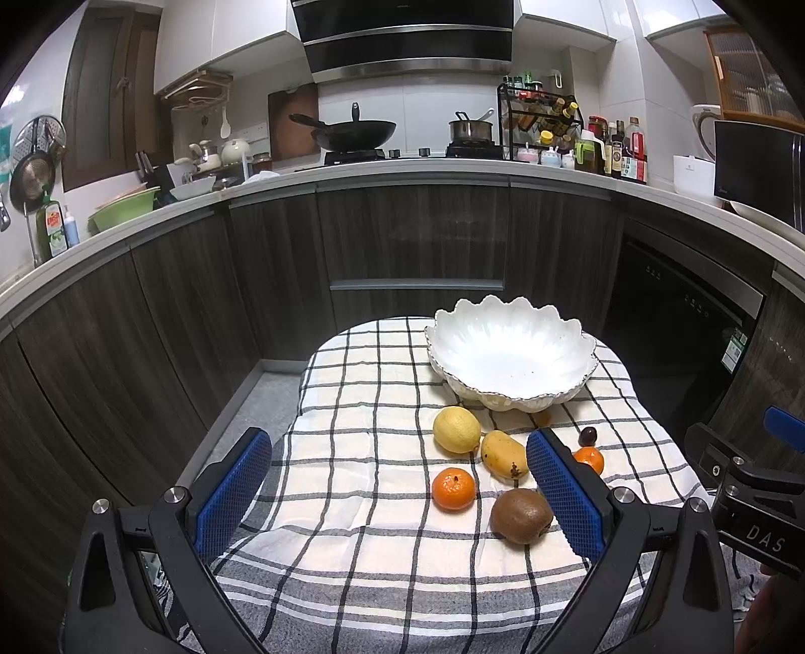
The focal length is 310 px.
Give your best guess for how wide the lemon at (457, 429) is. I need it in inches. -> Probably around 2.3 in.
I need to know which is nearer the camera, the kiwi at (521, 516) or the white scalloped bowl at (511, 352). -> That's the kiwi.
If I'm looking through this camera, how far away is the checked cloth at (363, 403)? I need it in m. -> Depth: 0.460 m.
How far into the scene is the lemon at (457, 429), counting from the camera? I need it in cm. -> The lemon at (457, 429) sits about 35.2 cm away.
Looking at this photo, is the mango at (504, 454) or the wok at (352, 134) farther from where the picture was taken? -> The wok sits farther back.
